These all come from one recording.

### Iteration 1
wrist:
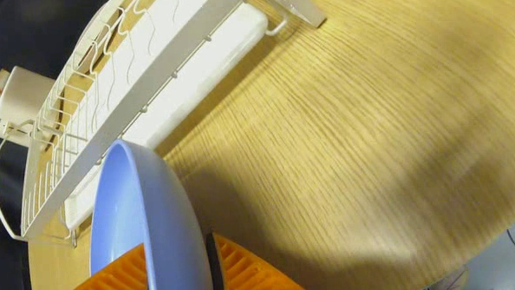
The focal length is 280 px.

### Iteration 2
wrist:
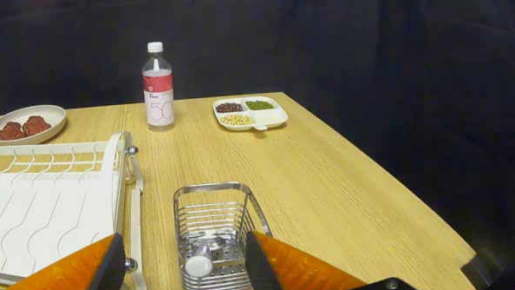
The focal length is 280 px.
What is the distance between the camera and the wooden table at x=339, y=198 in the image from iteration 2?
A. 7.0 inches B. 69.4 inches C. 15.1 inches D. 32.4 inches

C

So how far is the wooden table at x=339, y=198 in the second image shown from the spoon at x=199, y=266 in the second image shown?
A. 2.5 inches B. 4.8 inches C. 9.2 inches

C


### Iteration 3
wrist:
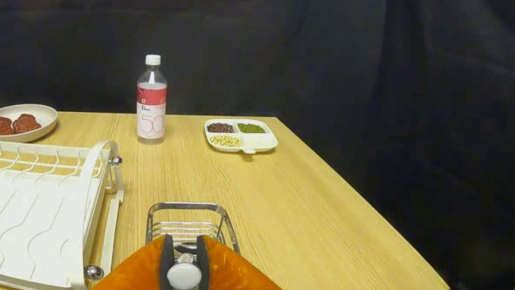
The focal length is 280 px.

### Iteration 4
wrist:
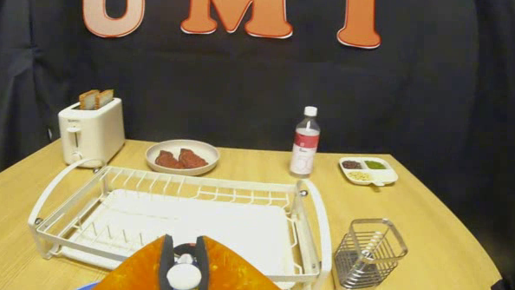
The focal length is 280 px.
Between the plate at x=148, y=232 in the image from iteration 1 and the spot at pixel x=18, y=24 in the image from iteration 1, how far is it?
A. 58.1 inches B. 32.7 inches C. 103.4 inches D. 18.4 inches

B

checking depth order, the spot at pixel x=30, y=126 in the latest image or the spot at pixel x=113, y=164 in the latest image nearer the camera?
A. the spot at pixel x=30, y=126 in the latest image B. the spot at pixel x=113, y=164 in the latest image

B

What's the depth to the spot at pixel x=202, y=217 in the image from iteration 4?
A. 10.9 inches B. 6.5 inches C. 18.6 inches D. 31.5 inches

C

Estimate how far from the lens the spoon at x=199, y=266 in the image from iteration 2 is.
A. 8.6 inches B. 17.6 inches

A

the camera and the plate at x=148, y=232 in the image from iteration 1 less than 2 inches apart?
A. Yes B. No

B

